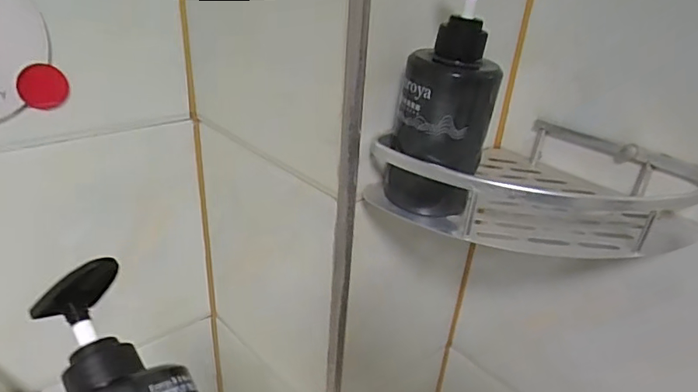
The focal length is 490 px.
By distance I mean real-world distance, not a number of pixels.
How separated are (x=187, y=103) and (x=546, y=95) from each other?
1.264ft

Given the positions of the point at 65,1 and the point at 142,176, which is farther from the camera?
the point at 142,176

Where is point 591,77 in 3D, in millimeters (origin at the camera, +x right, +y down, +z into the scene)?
(223, -108, 454)

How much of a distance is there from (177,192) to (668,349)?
0.56 m

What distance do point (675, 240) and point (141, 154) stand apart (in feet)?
1.75

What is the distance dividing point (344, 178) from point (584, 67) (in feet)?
0.82

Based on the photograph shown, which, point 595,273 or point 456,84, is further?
point 595,273

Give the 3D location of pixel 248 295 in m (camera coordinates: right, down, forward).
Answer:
(-0.127, 0.128, 0.620)

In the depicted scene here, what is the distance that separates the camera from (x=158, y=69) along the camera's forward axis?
539 millimetres

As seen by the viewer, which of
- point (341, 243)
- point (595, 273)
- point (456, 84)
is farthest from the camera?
point (595, 273)

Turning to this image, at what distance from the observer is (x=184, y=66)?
55.4 cm

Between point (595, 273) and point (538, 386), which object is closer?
point (595, 273)

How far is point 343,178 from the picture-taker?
415mm

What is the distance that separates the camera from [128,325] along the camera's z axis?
569 mm

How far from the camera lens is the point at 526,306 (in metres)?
0.56

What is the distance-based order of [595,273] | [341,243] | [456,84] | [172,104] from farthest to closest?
[172,104] → [595,273] → [341,243] → [456,84]

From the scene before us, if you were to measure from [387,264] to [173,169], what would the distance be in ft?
0.90

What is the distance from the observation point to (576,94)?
1.522 feet

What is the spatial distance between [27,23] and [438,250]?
447mm

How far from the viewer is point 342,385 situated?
53.1 centimetres

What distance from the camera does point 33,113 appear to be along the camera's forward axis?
474mm

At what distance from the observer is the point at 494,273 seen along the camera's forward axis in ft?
1.89

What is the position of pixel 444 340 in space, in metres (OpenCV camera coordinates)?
(0.136, 0.207, 0.681)
